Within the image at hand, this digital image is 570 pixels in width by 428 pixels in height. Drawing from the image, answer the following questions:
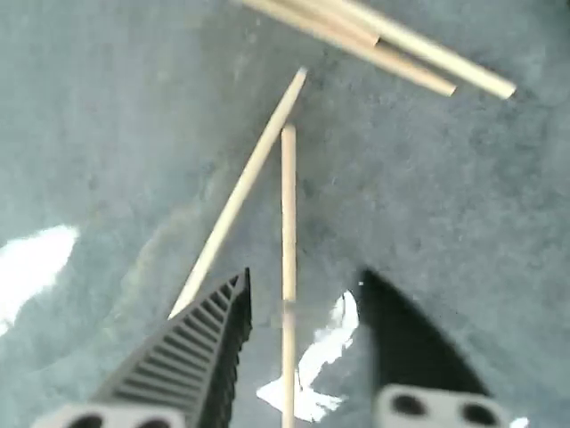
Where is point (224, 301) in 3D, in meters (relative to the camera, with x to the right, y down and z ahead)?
(-0.016, 0.023, 0.108)

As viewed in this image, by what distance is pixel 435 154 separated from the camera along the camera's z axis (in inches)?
6.61

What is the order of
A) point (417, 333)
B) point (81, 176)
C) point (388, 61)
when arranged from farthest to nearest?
1. point (81, 176)
2. point (388, 61)
3. point (417, 333)

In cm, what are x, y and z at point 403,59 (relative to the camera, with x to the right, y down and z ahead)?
(4.8, -6.2, 16.2)

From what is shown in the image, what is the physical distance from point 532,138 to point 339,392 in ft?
0.445

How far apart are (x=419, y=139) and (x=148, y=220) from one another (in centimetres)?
12.4

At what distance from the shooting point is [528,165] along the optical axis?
165 mm

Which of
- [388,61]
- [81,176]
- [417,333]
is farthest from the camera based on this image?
[81,176]

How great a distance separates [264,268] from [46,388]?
127 millimetres

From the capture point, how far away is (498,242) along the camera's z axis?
16.9 centimetres

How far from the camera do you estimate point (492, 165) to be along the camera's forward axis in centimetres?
16.6

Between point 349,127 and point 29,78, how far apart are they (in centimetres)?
14.7

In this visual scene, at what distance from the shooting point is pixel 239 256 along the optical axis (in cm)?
18.1

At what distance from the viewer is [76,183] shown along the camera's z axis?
187 mm

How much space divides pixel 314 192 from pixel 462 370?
0.104 metres

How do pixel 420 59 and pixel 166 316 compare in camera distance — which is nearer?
pixel 420 59

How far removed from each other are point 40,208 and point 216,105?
0.097 metres

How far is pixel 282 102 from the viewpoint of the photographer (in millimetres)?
173

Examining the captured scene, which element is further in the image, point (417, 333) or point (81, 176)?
point (81, 176)

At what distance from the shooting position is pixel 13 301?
0.197 metres

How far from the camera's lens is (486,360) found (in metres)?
0.174

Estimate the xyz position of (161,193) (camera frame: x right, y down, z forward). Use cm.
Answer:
(-5.5, -1.0, 18.3)

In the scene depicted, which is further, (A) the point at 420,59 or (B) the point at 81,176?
(B) the point at 81,176
